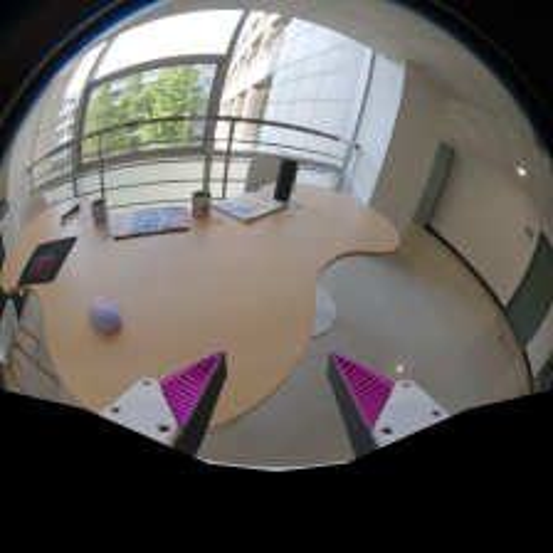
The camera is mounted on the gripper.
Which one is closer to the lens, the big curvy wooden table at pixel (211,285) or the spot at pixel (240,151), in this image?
big curvy wooden table at pixel (211,285)

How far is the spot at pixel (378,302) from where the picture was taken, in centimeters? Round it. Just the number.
179

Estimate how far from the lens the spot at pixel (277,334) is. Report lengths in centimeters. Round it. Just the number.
43

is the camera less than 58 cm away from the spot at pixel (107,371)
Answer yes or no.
yes

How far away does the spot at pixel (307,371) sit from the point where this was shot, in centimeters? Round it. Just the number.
120

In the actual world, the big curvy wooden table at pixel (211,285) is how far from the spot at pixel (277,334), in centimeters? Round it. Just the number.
20

